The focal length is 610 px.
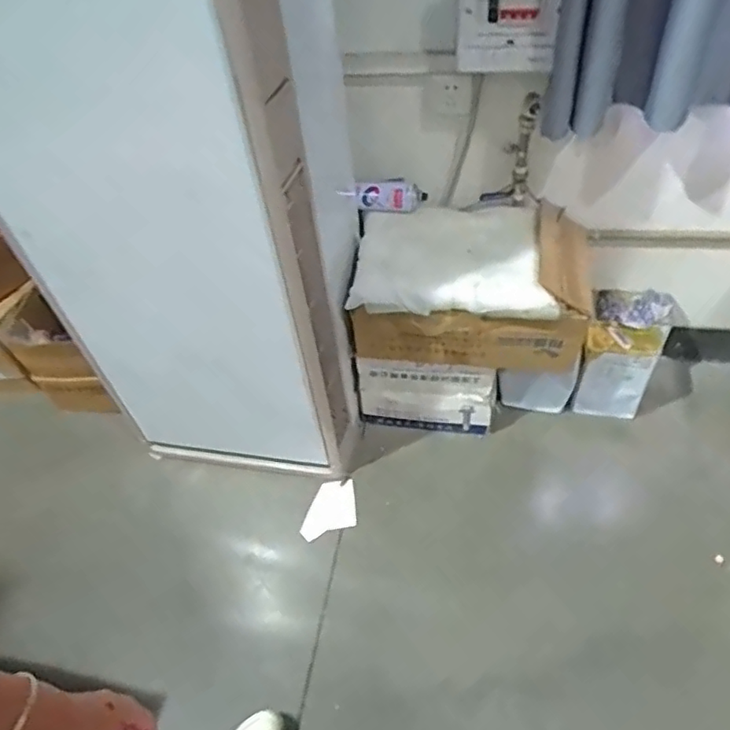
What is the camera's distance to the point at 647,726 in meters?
1.169

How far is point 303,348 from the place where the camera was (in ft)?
3.927

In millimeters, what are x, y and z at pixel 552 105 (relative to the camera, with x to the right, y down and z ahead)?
(346, -478, 1123)

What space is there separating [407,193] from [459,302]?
32.5cm

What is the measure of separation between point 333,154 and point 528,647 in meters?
1.140

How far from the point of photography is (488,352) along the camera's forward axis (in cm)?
138.2

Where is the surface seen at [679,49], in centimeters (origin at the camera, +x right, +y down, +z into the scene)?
(53.9, -54.1, 104.4)

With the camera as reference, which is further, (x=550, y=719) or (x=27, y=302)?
(x=27, y=302)

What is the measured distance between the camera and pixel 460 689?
1279 mm

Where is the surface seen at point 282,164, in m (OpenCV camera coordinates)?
(-0.128, -0.308, 0.936)

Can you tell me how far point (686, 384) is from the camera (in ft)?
5.465

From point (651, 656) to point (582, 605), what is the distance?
15.2 centimetres

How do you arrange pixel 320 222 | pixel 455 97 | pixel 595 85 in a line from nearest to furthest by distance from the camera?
pixel 595 85
pixel 455 97
pixel 320 222

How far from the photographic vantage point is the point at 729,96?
114.5 cm

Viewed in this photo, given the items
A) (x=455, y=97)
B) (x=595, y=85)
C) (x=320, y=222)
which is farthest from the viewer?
(x=320, y=222)

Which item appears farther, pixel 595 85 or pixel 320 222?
pixel 320 222

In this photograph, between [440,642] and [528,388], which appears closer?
[440,642]

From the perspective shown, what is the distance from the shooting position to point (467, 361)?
142.6 centimetres

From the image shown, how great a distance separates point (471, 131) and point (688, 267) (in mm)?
675

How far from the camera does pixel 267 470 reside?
1.603 meters

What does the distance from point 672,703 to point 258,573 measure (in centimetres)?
92.2

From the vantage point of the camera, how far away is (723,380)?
5.667 feet

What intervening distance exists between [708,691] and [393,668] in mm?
608
